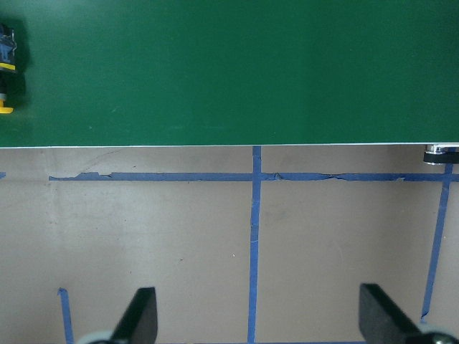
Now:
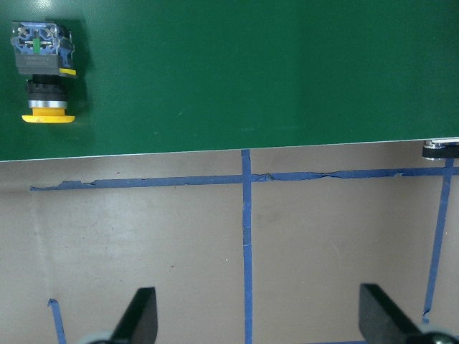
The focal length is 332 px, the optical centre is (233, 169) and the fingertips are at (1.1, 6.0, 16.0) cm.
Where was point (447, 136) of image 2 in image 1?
[446, 141]
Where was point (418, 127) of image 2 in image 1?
[420, 131]
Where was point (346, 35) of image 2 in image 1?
[352, 40]
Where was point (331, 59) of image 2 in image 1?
[338, 62]
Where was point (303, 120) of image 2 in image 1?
[310, 119]
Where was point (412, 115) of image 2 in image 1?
[414, 119]
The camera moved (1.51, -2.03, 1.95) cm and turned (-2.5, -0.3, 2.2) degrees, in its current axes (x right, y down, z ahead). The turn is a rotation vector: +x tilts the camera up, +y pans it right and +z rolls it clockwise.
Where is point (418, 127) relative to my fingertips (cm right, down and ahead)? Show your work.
Match in image 1: (420, 131)
Lens distortion: small
With the camera's turn undone = (420, 131) rotated by (2.5, 0.3, -2.2) degrees = (422, 109)
Disparity in y = 109 - 127 = -18 px
Pixels from centre = 109 - 169 = -60 px
Depth = (focal length · move down - pixels from centre · move ahead) / disparity = (332 · (-2.03) - (-60) · 1.95) / (-18) = (-673.96 - (-117)) / (-18) = -556.96 / (-18) = 30.9 cm
Right of the camera = (x - centre x) · depth / focal length = (418 - 233) · 30.9 / 332 = 17.2 cm
Down from the camera = (y - centre y) · depth / focal length = (127 - 169) · 30.9 / 332 = -3.9 cm
From the fingertips = (right, down, depth) - fingertips = (17.2, -3.9, 30.9) - (1.1, 6.0, 16.0) = (16.1, -9.9, 14.9) cm
Between the fingers? no
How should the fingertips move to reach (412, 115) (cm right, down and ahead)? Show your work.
Match in image 1: (414, 119)
Lens distortion: small
With the camera's turn undone = (414, 119) rotated by (2.5, 0.3, -2.2) degrees = (415, 97)
Disparity in y = 97 - 115 = -18 px
Pixels from centre = 97 - 169 = -72 px
Depth = (focal length · move down - pixels from centre · move ahead) / disparity = (332 · (-2.03) - (-72) · 1.95) / (-18) = (-673.96 - (-140.4)) / (-18) = -533.56 / (-18) = 29.6 cm
Right of the camera = (x - centre x) · depth / focal length = (412 - 233) · 29.6 / 332 = 16.0 cm
Down from the camera = (y - centre y) · depth / focal length = (115 - 169) · 29.6 / 332 = -4.8 cm
From the fingertips = (right, down, depth) - fingertips = (16.0, -4.8, 29.6) - (1.1, 6.0, 16.0) = (14.9, -10.8, 13.6) cm
Between the fingers? no
